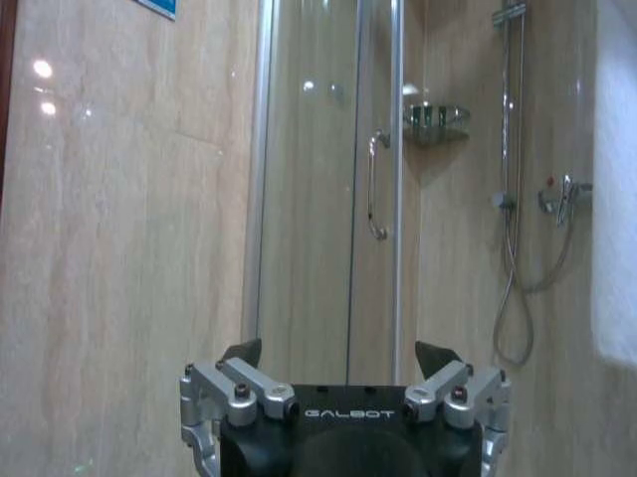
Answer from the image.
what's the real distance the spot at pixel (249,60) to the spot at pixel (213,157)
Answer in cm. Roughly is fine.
Around 24 centimetres

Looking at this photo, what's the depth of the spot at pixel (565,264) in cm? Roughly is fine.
Around 104 centimetres

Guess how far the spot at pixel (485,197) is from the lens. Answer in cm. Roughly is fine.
Around 123 centimetres

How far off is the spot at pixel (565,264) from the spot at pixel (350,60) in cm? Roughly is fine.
Around 89 centimetres

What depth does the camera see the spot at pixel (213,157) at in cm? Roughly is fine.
Around 82 centimetres

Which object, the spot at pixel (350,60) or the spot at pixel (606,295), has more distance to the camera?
The spot at pixel (606,295)

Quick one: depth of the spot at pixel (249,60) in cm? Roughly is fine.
Around 89 centimetres

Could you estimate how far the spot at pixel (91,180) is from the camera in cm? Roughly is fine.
Around 66 centimetres

